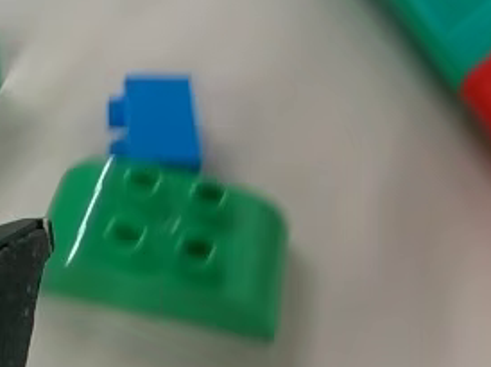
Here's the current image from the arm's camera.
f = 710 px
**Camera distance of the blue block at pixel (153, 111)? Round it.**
8 inches from the camera.

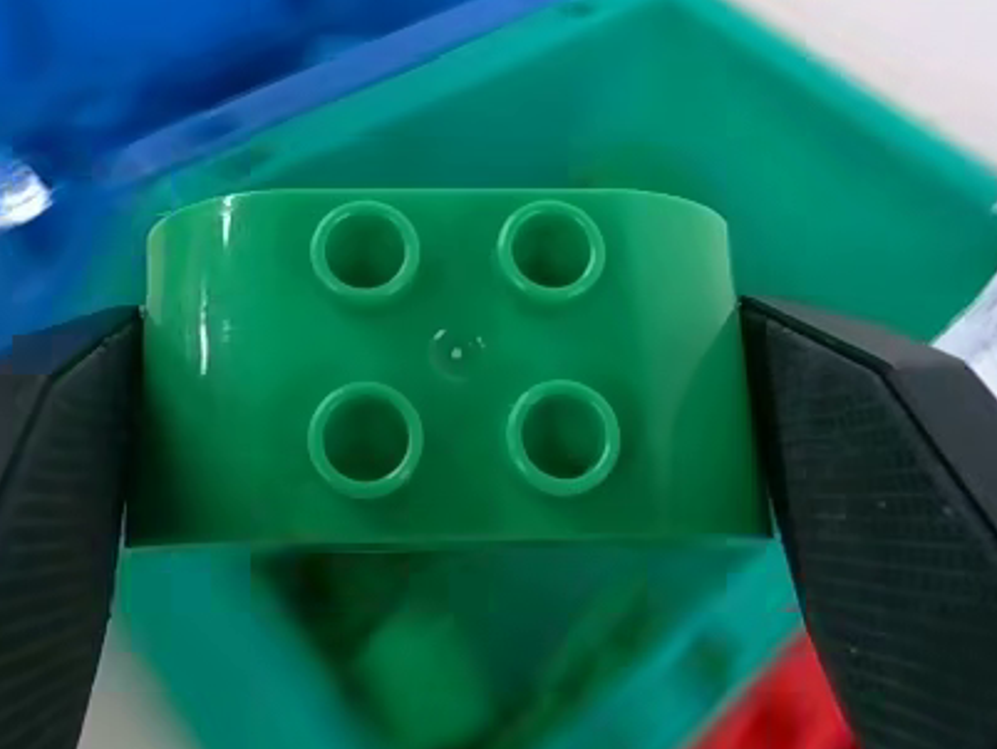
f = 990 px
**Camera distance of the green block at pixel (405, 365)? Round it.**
3 inches from the camera.

